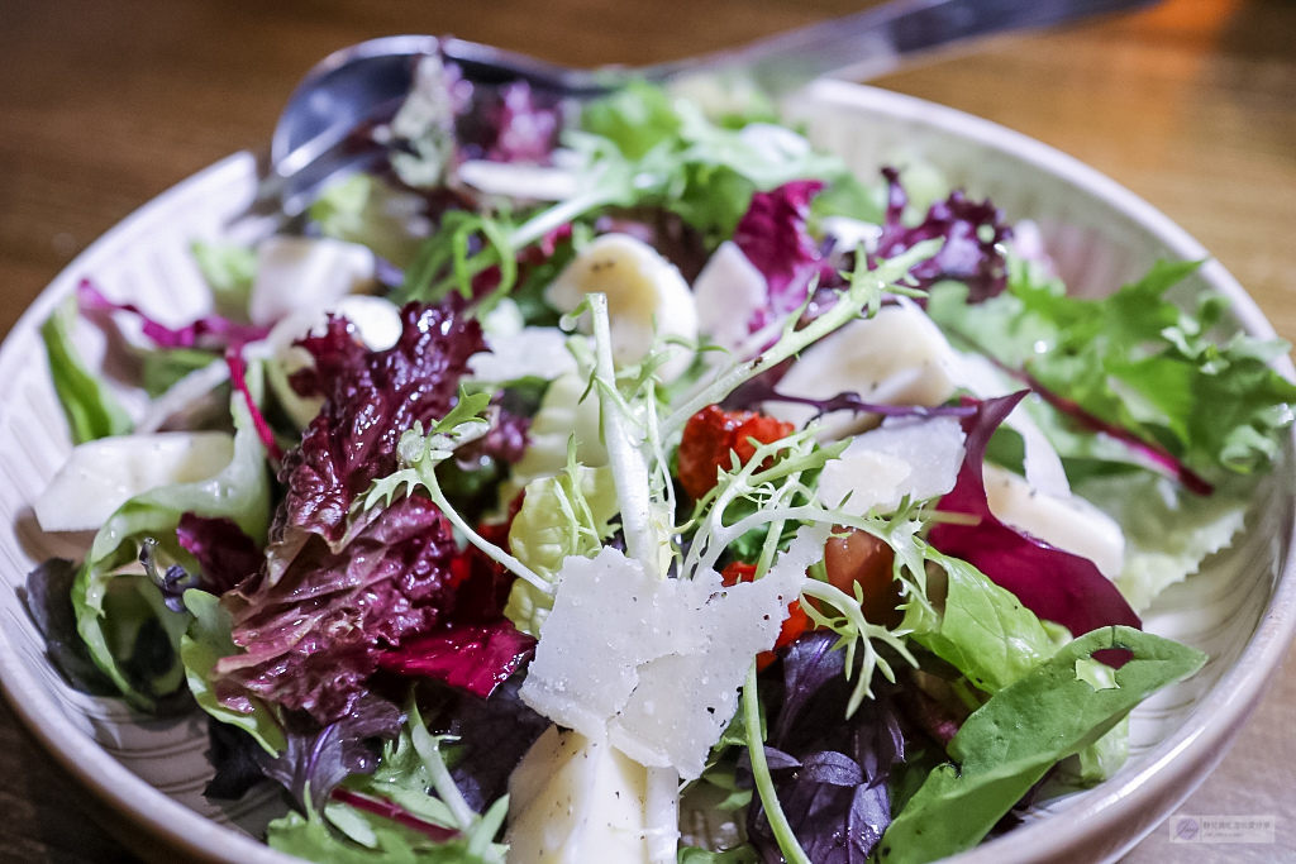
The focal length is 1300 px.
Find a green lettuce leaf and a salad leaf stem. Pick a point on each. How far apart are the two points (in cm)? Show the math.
Green lettuce leaf: pixel (161, 526), depth ~ 22.7 cm
Salad leaf stem: pixel (624, 449), depth ~ 20.7 cm
Difference in the image plane ~ 8.2 cm
Depth difference = 22.7 - 20.7 = 2.0 cm
Distance = sqrt(difference in the image plane**2 + depth difference**2) = sqrt(8.2**2 + 2.0**2) = 8.4 cm
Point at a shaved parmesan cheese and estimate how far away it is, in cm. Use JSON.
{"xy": [657, 650], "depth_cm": 19.1}
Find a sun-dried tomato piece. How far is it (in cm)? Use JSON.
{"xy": [720, 443], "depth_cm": 22.3}
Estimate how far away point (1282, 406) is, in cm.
23.4
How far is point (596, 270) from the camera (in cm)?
26.7
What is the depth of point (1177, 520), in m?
0.24
